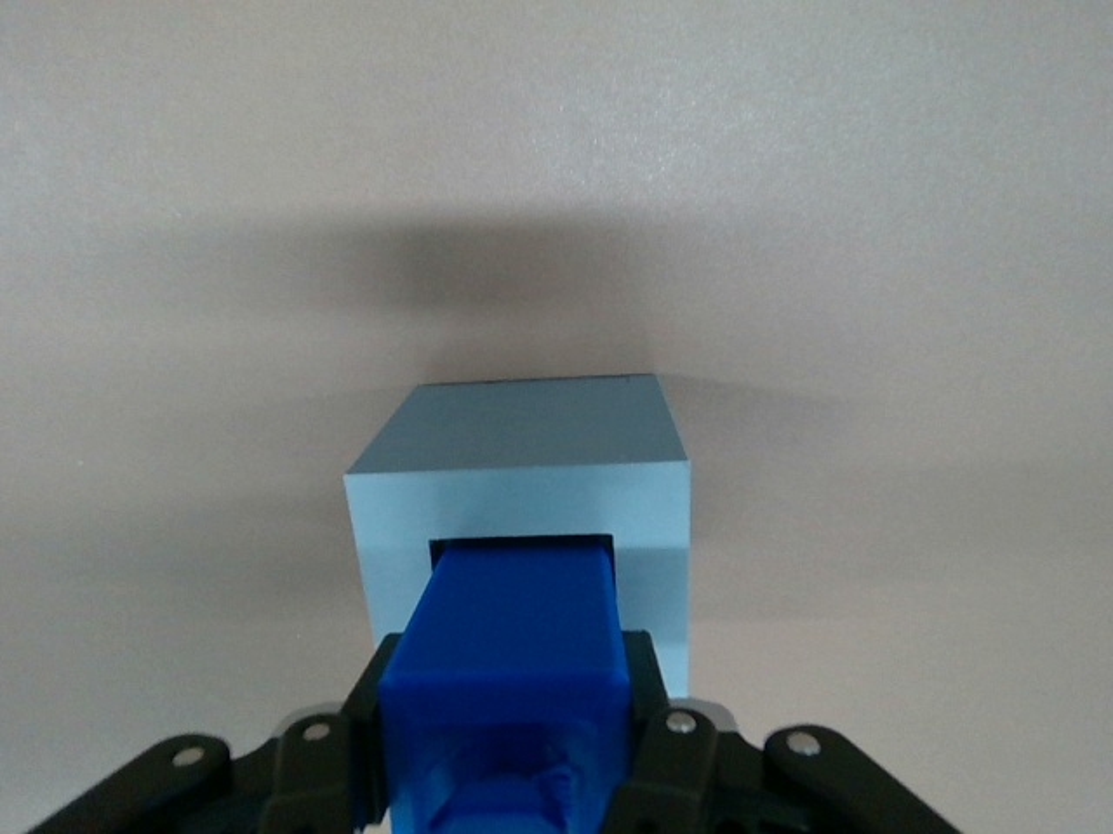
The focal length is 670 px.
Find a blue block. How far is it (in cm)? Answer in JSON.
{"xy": [581, 456], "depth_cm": 17.8}
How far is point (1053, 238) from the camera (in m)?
0.226
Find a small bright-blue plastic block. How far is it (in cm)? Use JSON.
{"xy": [505, 687], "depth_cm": 11.4}
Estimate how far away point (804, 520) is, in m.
0.262
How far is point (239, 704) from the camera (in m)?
0.298
